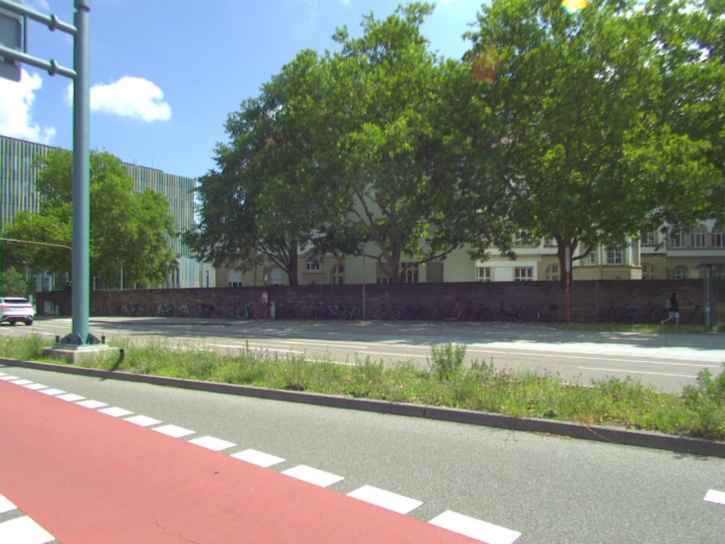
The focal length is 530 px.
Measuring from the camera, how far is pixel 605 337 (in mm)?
18968

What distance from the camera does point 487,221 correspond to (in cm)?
3193

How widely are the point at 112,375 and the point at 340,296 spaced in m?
25.2

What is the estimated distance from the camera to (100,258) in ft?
173

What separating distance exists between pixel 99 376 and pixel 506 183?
22918mm

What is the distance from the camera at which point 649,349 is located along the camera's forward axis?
645 inches

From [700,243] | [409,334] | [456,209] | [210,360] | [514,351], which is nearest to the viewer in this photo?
[210,360]

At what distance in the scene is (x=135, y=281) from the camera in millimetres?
54810

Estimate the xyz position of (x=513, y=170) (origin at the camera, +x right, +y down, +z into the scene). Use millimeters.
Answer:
(7642, -5024, 27308)

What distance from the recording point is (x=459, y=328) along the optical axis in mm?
24665

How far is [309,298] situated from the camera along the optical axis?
114 feet

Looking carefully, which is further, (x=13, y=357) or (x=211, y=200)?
(x=211, y=200)

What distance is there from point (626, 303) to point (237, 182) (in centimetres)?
2374

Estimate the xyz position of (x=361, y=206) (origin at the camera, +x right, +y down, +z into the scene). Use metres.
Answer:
(-0.07, -5.17, 42.86)

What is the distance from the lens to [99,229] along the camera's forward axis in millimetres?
46725

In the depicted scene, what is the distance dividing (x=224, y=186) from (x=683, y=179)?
81.6ft

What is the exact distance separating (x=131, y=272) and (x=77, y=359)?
48.7m

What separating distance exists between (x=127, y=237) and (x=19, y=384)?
1710 inches

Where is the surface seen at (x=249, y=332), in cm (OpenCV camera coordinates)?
(-607, 315, 2777)

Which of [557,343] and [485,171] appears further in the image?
[485,171]

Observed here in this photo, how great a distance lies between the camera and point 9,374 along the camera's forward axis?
9492 millimetres

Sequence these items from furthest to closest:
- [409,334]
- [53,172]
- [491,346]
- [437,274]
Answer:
1. [53,172]
2. [437,274]
3. [409,334]
4. [491,346]

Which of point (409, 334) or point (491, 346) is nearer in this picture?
point (491, 346)
